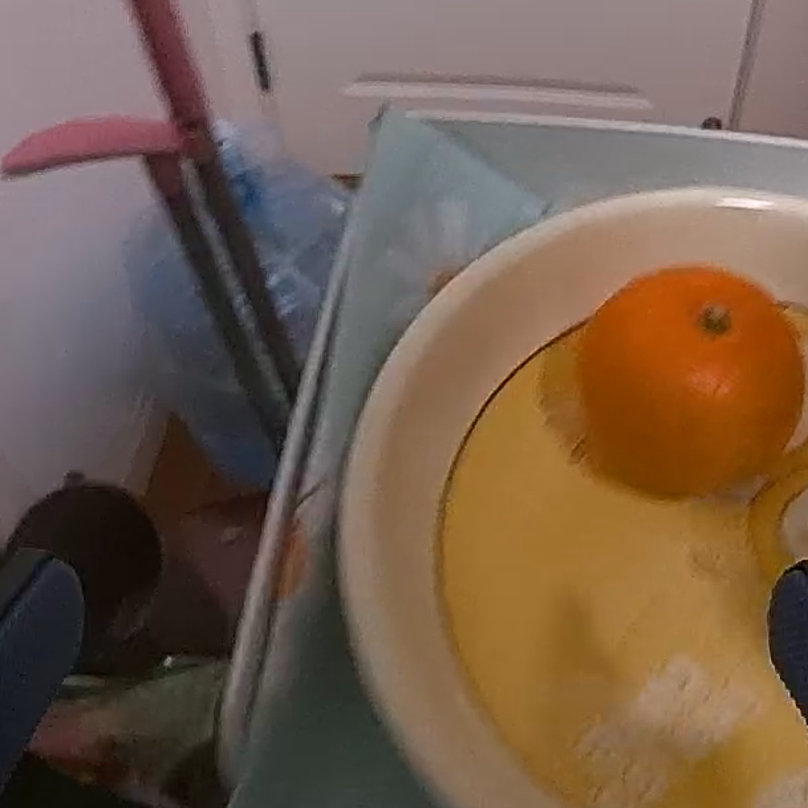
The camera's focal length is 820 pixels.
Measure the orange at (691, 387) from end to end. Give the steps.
True size ≈ 5.6 cm
Endpoints: (676, 265), (705, 497)
Apparent size = √((705 - 676)² + (497 - 265)²) = 234 px
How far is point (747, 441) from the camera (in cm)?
17.4
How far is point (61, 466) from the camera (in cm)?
85.8
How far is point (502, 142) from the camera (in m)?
0.25
